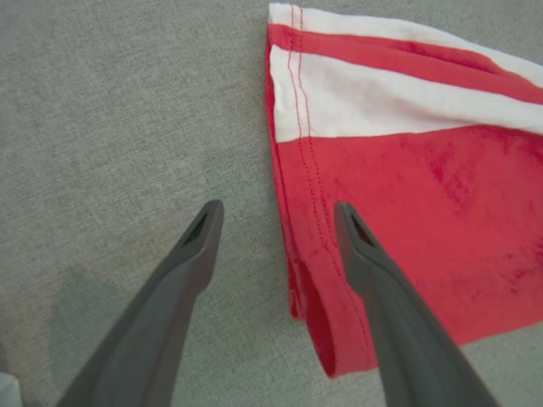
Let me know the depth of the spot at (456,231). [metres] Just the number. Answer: 0.167
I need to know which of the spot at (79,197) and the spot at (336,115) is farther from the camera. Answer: spot at (336,115)
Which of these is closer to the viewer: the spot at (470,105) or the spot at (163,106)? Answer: spot at (163,106)
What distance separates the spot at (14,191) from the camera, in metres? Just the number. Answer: 0.119
